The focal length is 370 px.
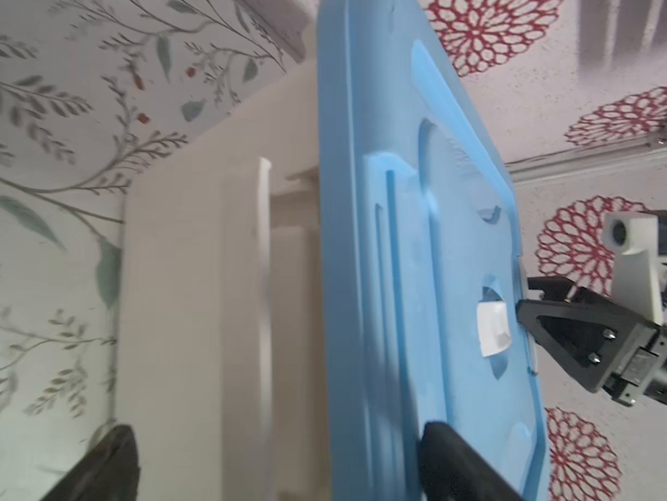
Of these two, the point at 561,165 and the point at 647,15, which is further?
the point at 561,165

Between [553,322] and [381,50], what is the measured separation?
317 mm

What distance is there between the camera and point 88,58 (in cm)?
20.2

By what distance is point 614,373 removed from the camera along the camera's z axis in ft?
1.08

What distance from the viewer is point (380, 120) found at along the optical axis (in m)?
0.09

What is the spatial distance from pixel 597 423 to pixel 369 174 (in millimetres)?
878

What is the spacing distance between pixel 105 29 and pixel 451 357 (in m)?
0.26

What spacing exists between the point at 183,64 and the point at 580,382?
395 millimetres

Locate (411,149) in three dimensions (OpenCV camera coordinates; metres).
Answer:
(0.021, -0.027, 0.106)

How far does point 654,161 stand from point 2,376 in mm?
986

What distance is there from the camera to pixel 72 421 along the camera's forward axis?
180mm

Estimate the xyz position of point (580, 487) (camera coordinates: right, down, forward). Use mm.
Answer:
(445, 403, 765)

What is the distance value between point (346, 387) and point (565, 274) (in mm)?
862

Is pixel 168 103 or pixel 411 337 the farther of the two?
pixel 168 103

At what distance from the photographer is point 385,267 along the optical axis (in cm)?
9.3

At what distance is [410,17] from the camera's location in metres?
0.12

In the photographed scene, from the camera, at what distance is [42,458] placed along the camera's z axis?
16.7cm

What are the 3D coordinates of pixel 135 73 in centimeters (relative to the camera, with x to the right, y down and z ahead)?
(-13.5, -11.3, 23.0)

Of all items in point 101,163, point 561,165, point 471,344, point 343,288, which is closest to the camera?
point 343,288

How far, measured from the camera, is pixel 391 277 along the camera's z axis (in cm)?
9.6

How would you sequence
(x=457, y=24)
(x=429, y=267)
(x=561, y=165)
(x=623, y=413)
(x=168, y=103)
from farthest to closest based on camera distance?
1. (x=561, y=165)
2. (x=623, y=413)
3. (x=457, y=24)
4. (x=168, y=103)
5. (x=429, y=267)

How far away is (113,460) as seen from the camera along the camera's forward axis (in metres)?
0.07

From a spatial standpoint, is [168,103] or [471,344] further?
[168,103]
